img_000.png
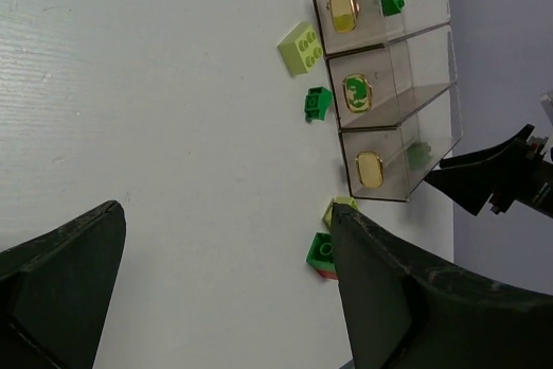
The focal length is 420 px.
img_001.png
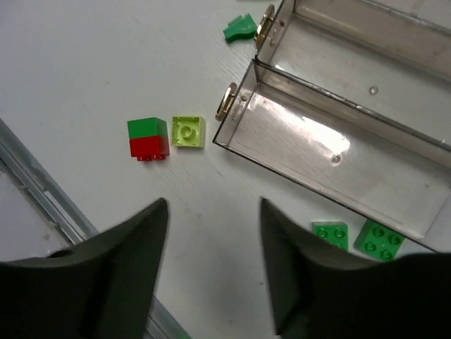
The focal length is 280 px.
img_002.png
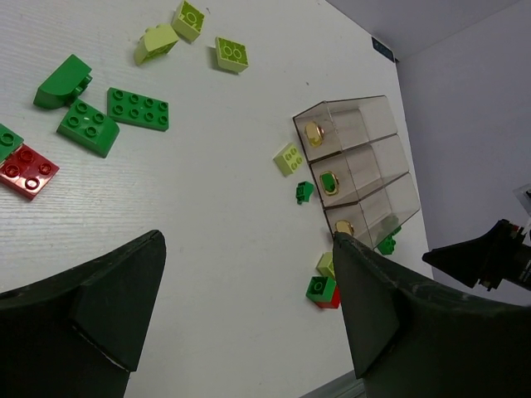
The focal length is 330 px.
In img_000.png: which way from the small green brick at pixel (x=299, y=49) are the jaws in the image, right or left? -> left
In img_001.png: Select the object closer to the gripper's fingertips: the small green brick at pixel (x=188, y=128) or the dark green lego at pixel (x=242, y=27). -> small green brick
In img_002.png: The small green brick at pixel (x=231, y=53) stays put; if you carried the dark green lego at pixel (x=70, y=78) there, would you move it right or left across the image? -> right
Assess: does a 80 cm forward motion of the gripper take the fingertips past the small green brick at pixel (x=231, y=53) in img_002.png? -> yep
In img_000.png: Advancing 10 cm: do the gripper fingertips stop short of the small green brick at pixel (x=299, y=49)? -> yep
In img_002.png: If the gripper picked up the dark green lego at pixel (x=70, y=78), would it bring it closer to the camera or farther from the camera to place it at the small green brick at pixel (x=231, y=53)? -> farther
